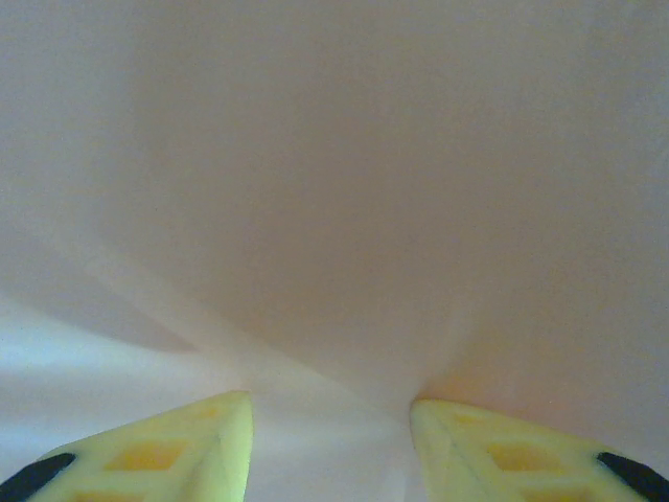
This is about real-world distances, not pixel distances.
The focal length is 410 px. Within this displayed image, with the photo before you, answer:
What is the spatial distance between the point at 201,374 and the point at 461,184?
0.074 metres

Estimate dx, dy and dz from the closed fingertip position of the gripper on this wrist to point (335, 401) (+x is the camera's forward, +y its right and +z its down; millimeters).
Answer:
(2, 0, -2)

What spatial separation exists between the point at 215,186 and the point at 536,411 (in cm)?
7.8

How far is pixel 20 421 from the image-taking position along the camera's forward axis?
12.5 centimetres

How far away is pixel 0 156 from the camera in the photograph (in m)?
0.076

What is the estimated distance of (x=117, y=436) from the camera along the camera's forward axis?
0.070 metres

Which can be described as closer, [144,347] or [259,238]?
[259,238]

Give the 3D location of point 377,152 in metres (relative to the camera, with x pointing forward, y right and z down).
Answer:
(0.062, 0.007, -0.015)

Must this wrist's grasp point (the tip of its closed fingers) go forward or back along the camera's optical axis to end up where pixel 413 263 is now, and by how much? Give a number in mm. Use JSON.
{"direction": "back", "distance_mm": 22}

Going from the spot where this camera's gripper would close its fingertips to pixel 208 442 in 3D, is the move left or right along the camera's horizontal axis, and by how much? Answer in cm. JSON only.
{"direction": "left", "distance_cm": 2.1}

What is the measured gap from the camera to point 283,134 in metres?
0.064

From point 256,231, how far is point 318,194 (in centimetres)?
1.4

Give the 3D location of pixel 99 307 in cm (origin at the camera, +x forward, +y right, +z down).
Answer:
(9.3, -5.3, 1.2)

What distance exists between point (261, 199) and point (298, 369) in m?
0.041

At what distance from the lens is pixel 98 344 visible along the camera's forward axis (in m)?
0.100

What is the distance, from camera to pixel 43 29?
62 millimetres

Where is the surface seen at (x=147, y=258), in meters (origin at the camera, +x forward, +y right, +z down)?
(0.082, -0.037, 0.001)

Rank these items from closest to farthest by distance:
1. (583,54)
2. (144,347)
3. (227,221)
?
(583,54) < (227,221) < (144,347)

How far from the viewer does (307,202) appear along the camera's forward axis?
69mm

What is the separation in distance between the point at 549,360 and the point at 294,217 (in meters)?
0.055

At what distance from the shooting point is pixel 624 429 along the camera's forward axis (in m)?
0.082

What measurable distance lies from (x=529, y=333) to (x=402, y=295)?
0.024 m

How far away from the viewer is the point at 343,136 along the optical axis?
0.204ft

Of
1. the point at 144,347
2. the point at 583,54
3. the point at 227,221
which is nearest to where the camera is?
the point at 583,54

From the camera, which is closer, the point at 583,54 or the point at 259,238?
the point at 583,54

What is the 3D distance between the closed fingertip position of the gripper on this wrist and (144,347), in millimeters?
48

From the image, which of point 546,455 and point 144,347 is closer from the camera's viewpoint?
point 546,455
